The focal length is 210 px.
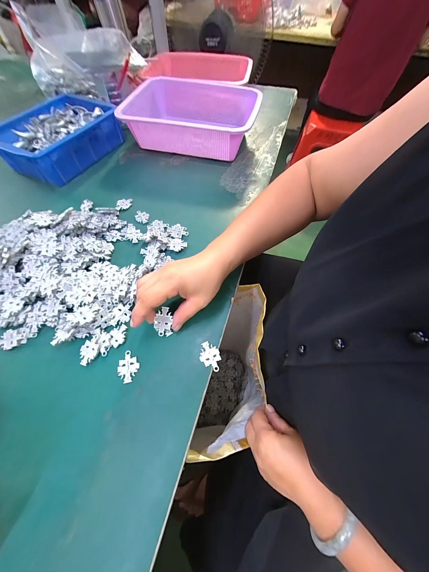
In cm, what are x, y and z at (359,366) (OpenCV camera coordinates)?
(10.8, 6.0, 15.3)

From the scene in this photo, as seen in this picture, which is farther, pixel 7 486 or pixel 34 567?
pixel 7 486

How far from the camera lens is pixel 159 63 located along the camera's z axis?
0.571 meters

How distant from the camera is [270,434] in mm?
274

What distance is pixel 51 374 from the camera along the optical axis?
25.9 cm

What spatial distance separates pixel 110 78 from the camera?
475 mm

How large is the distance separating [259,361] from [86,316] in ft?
0.956

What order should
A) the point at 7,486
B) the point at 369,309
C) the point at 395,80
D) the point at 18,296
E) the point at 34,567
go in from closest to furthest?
1. the point at 369,309
2. the point at 34,567
3. the point at 7,486
4. the point at 18,296
5. the point at 395,80

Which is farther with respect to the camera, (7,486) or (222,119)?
(222,119)

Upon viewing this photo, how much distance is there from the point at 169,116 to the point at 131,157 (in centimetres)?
18.7

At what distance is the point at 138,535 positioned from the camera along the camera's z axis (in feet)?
0.619

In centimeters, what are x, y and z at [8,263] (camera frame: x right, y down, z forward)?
(-30.9, -3.3, 30.8)

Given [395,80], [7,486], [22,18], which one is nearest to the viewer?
[7,486]

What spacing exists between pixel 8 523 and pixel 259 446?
10.38 inches

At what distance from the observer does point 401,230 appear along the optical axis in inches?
6.15

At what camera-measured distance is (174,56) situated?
2.039 feet

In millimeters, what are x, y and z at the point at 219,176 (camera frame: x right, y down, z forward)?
(10, -247, 464)

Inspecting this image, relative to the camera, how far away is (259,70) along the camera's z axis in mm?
823

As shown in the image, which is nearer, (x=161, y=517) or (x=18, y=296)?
(x=161, y=517)

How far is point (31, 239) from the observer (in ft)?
1.034

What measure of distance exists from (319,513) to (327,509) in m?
0.012

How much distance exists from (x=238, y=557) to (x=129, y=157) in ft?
2.536

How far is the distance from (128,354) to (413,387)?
0.274 metres
